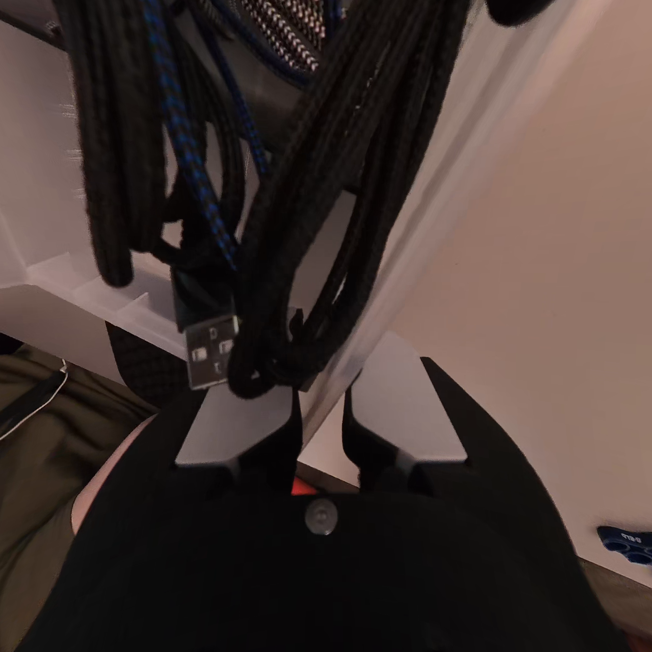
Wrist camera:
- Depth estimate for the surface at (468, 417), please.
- 7.4 cm.
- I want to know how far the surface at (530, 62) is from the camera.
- 7.6 cm.
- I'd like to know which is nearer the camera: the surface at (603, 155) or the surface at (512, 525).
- The surface at (512, 525).
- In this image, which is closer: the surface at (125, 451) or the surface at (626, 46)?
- The surface at (125, 451).
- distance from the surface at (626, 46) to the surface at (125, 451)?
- 19.4 cm.
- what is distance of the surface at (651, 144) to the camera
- 10.2 cm.
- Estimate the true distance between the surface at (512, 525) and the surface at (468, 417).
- 2.5 cm.
